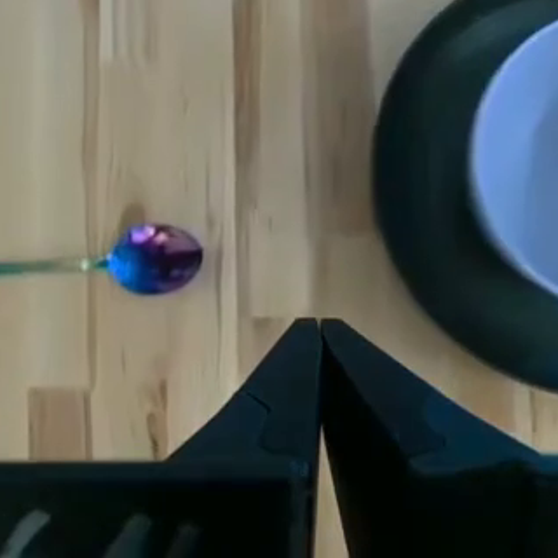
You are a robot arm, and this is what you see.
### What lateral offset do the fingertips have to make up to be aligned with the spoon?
Measured sideways from the fingers, the position of the spoon is 8.1cm to the left.

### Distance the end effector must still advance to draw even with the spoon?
The spoon lies ahead of the gripper tips, along the gripper axis, by 22.1cm.

